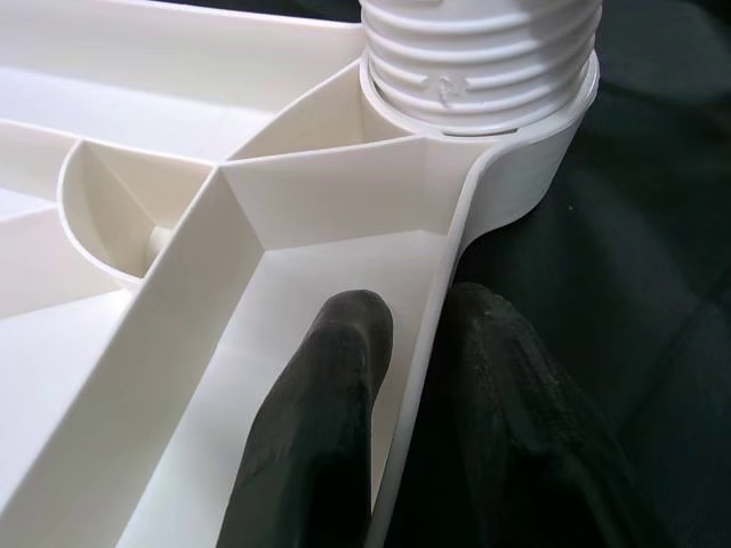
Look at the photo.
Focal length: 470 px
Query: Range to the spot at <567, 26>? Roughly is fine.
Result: about 9 centimeters
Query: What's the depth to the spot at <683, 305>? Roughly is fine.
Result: about 12 centimeters
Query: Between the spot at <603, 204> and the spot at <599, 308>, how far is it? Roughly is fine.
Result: about 4 centimeters
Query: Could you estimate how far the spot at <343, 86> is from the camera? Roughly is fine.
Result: about 14 centimeters
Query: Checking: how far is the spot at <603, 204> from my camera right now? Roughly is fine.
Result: about 15 centimeters
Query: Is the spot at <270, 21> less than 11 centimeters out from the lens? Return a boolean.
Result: false
